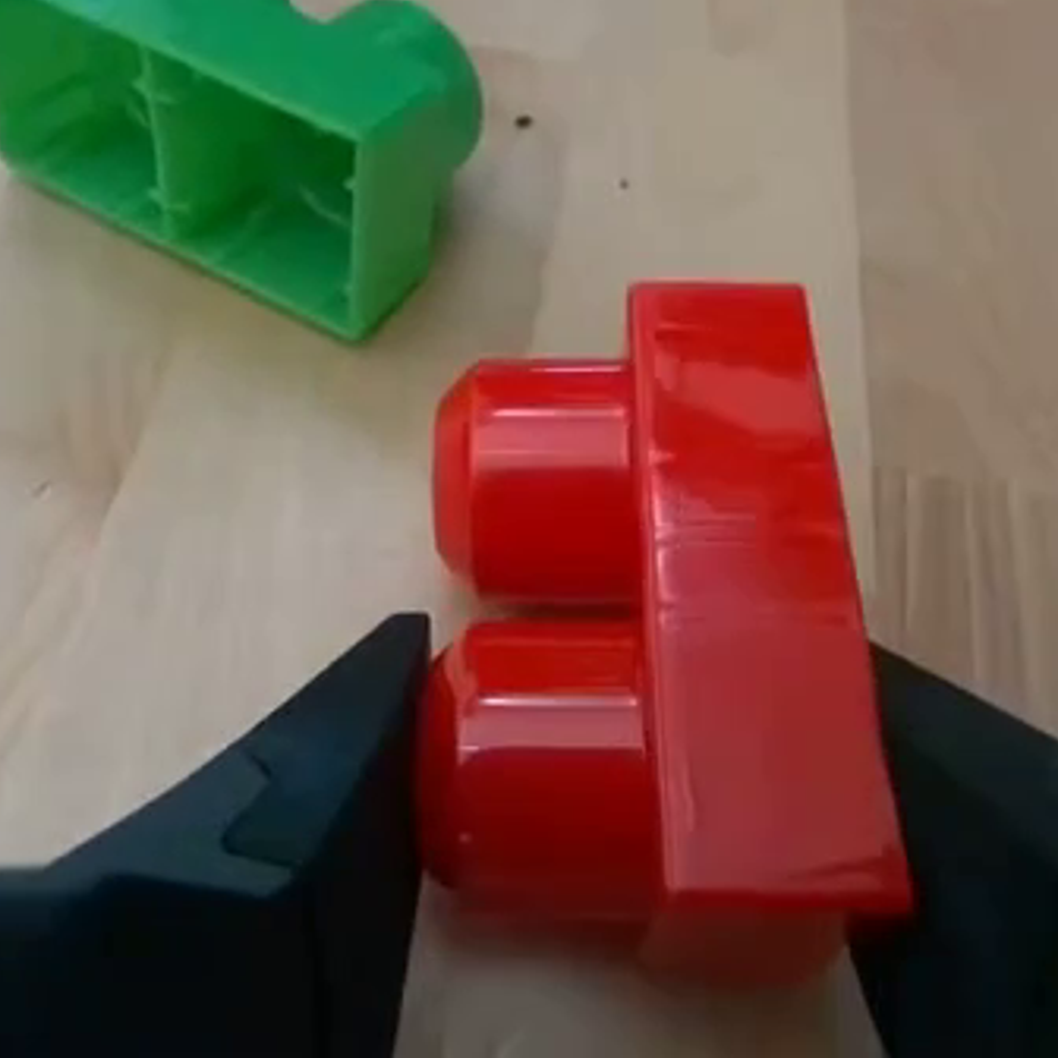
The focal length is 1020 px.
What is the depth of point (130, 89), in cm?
14.0
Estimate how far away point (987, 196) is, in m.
0.16
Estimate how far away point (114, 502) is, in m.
0.12
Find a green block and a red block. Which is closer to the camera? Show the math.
Green block: pixel (256, 130), depth ≈ 13.3 cm
Red block: pixel (653, 779), depth ≈ 7.8 cm
Depths: 7.8 < 13.3
Closer to the camera: red block
